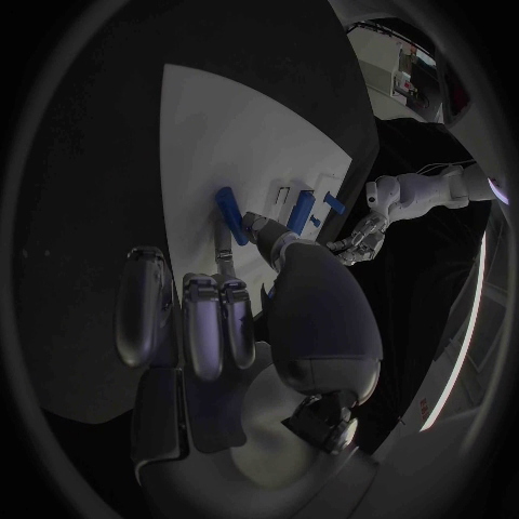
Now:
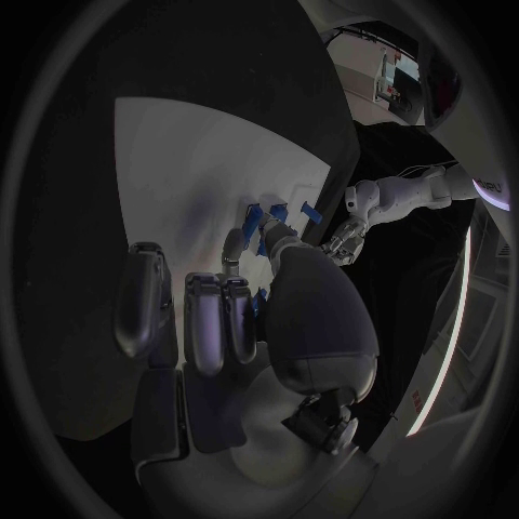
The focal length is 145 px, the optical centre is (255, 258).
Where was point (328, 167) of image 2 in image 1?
[350, 158]
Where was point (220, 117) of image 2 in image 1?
[256, 97]
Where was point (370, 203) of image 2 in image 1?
[390, 199]
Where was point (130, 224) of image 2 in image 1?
[163, 195]
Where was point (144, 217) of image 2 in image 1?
[178, 190]
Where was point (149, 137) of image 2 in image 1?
[190, 108]
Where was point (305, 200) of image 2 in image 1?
[328, 190]
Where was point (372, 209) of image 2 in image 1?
[393, 205]
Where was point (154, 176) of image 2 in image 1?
[191, 148]
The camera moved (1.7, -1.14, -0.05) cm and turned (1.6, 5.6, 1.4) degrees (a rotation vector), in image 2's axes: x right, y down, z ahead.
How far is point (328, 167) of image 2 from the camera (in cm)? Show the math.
Match in image 1: (350, 158)
Lens distortion: too large to triangulate
Depth ≈ 29.7 cm
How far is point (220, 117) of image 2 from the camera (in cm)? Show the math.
Match in image 1: (256, 97)
Lens distortion: too large to triangulate
Depth ≈ 9.0 cm
